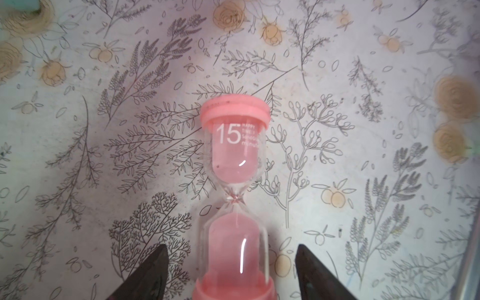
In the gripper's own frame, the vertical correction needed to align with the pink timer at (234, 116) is 6 centimeters up.
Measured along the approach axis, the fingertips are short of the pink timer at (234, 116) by 3 centimeters.
